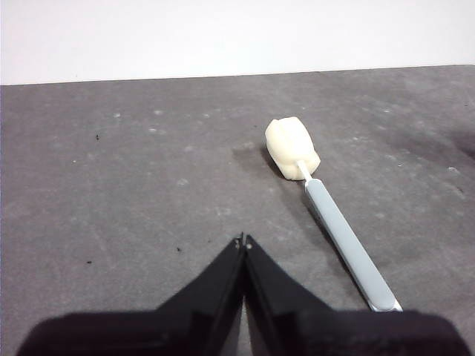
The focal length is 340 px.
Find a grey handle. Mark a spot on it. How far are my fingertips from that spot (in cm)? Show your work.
Where the fingertips would meet: pixel (242, 246), depth ≈ 13.3 cm
Grey handle: pixel (380, 297), depth ≈ 25.5 cm
Ahead = object depth - fingertip depth = 25.5 - 13.3 = 12.2 cm
Right of the fingertips ≈ 10.3 cm
Down from the fingertips ≈ 6.3 cm
Straight-line distance = √(ahead² + right² + down²) = √(12.2² + 10.3² + 6.3²) = 17.2 cm
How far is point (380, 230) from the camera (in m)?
0.34
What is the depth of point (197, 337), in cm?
6.0
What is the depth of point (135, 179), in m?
0.39
